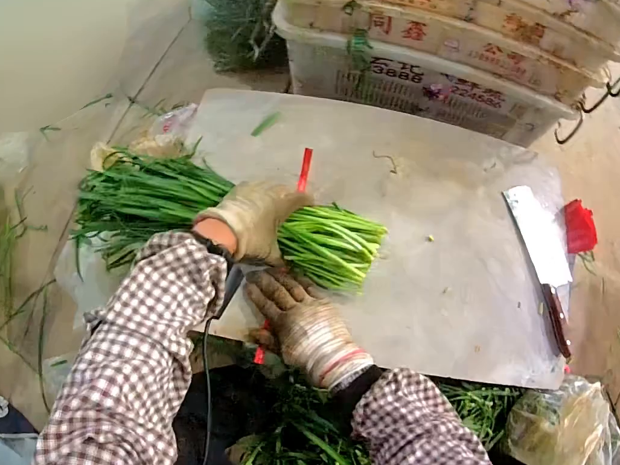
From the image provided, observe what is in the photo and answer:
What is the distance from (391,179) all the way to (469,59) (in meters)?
0.306

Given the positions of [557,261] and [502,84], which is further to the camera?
[502,84]

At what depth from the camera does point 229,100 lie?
615 millimetres

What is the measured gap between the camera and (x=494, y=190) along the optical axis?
1.873 feet

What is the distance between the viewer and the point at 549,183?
59.5 cm

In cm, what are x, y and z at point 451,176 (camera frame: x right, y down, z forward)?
(23.2, -9.6, 57.6)

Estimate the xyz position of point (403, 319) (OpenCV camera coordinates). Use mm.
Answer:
(130, 116, 489)

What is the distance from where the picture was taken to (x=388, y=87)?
2.427ft

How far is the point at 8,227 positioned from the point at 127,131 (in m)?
0.474

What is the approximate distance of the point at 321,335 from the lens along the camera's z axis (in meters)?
0.431

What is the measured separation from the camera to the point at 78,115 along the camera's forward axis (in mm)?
967

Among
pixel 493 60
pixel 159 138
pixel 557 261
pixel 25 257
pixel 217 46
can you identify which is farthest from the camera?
pixel 217 46

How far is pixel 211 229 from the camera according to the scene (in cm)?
40.3

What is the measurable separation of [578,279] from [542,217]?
0.470 metres

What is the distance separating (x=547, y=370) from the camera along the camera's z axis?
46.6cm

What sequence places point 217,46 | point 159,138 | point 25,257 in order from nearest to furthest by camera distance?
point 159,138 < point 25,257 < point 217,46

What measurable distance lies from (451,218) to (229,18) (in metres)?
0.789

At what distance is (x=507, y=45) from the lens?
0.535 meters

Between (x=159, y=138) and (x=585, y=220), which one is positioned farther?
(x=159, y=138)

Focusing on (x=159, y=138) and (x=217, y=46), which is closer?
(x=159, y=138)

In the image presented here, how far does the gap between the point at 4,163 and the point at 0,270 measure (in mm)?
406

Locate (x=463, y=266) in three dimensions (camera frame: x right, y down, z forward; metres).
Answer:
(0.230, 0.045, 0.521)

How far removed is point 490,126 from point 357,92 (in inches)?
12.62
